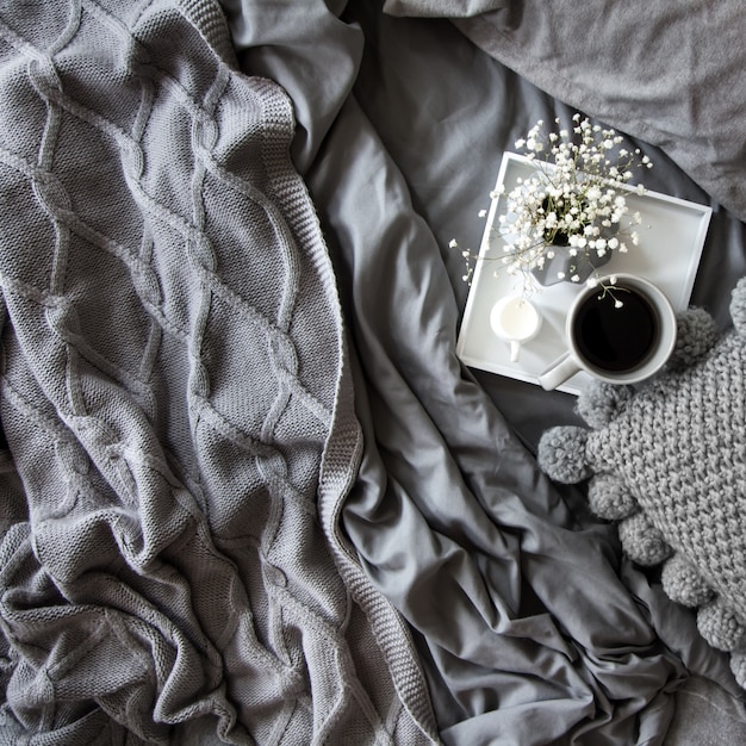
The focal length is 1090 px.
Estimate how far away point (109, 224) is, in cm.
98.8
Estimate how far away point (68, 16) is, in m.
0.993
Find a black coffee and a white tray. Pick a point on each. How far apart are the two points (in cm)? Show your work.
Black coffee: pixel (616, 329), depth ~ 93.8 cm
White tray: pixel (554, 300), depth ~ 100.8 cm
Difference in the image plane ~ 5.1 cm
Depth difference = 100.8 - 93.8 = 7.0 cm
Distance = sqrt(difference in the image plane**2 + depth difference**2) = sqrt(5.1**2 + 7.0**2) = 8.7 cm
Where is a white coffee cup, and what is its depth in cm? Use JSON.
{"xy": [615, 333], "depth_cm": 93.7}
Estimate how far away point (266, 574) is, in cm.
100.0
